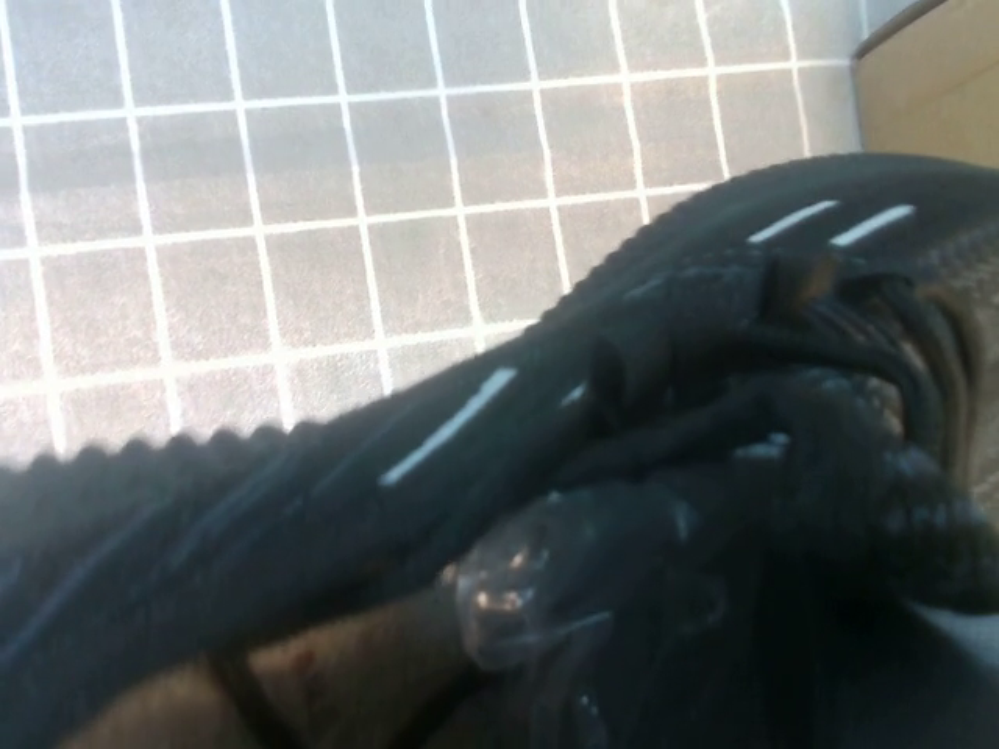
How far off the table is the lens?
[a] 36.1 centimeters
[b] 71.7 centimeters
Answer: [a]
